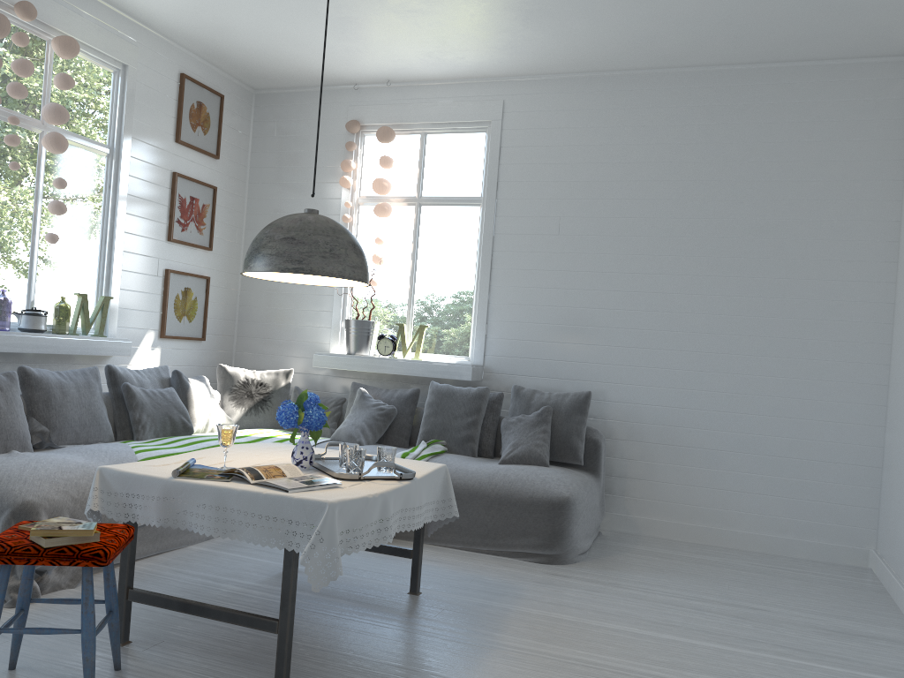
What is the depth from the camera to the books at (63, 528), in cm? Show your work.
Edge pixels: (30, 529), (96, 529)
True size parallel to the image plane ≈ 22.6 cm
Size in the image = 96 - 30 = 66 px
Focal length ≈ 780 px
Distance = focal length × true size / size in the image = 780 × 22.6 / 66 = 267.1 cm
